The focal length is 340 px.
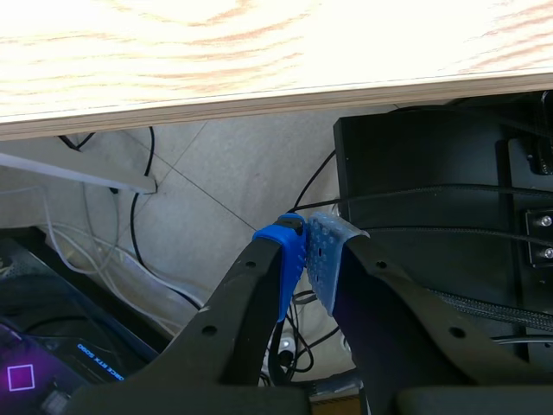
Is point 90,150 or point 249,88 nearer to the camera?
point 249,88

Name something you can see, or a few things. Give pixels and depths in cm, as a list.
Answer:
- black box (432, 173): 31.7 cm
- table (260, 52): 8.9 cm

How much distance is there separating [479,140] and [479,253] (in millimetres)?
107

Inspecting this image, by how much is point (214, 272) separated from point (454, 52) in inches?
29.43

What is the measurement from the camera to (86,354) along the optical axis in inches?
24.45

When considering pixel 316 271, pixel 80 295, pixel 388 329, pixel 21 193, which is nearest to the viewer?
pixel 388 329

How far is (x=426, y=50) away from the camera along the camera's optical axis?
92 millimetres

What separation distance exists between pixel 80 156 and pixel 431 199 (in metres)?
0.465

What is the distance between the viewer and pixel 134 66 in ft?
0.288

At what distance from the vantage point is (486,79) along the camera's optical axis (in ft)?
0.306

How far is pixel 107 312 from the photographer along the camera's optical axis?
0.720m

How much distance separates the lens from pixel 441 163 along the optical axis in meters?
0.317

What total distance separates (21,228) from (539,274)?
93.7 centimetres

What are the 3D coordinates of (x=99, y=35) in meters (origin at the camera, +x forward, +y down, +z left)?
(0.087, -0.046, 0.047)

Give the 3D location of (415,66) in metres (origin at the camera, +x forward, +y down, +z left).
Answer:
(0.091, -0.040, -0.037)

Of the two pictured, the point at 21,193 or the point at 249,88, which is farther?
the point at 21,193

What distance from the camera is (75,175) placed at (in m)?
0.475

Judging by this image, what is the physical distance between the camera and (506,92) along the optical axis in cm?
10.7
